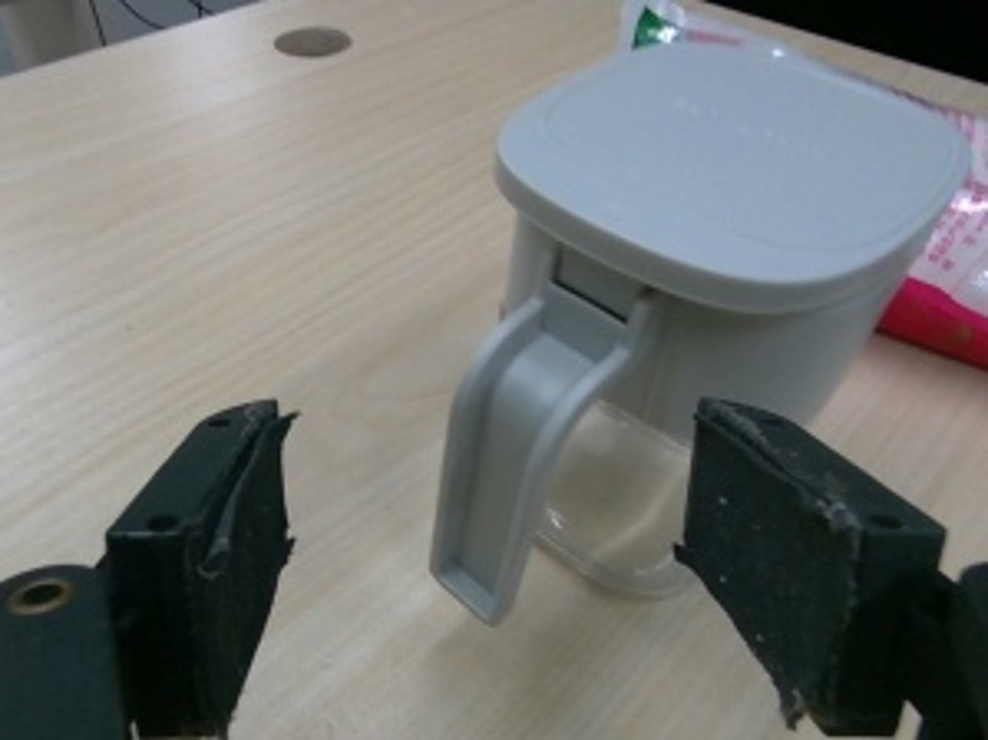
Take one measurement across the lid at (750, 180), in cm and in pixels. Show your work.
Actual size ≈ 7.2 cm
Edge pixels: (531, 101), (913, 240)
Apparent size = √((913 - 531)² + (240 - 101)²) = 407 px
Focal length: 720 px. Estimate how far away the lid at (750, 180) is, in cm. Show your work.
Distance from the camera = focal length · actual size / apparent size = 720 · 7.2 / 407 = 12.7 cm
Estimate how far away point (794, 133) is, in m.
0.137
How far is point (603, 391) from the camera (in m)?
0.125
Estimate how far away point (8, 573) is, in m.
0.197
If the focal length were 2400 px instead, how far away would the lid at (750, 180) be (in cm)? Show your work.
Distance from the camera = focal length · actual size / apparent size = 2400 · 7.2 / 407 = 42.5 cm
